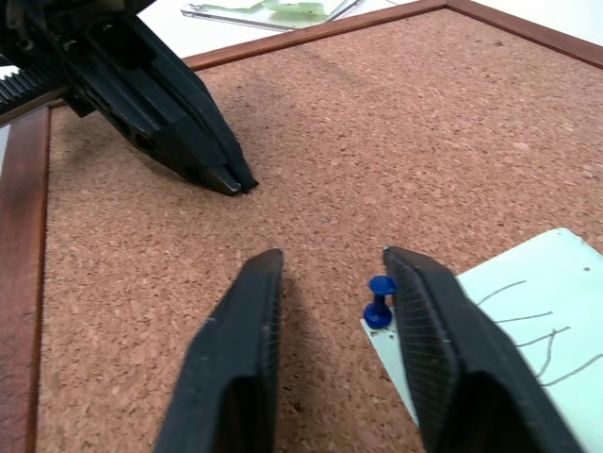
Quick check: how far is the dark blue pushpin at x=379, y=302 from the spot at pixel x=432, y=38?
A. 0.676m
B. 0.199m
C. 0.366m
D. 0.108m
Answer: B
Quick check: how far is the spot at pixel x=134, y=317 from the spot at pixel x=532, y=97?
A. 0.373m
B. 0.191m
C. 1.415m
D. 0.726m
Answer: B
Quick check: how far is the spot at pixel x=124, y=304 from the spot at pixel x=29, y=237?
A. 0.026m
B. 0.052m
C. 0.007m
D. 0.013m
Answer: B
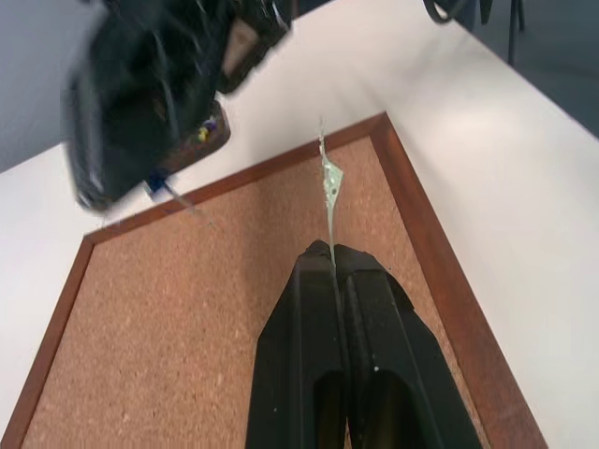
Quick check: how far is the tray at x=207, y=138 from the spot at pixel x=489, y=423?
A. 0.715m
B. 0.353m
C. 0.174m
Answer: B
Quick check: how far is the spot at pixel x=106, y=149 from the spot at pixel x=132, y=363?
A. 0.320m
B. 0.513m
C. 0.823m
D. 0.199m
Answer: D
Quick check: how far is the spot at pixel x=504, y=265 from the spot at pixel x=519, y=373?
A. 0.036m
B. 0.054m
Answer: B
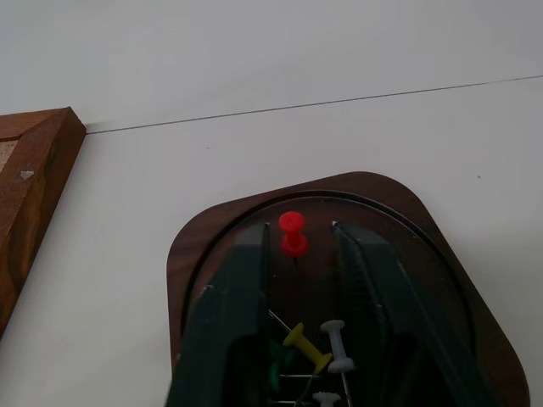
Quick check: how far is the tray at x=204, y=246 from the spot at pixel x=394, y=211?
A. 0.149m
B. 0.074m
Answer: B
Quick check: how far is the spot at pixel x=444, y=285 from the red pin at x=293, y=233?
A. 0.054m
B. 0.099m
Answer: A
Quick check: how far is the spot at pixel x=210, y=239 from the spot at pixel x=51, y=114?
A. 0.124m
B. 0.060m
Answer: A
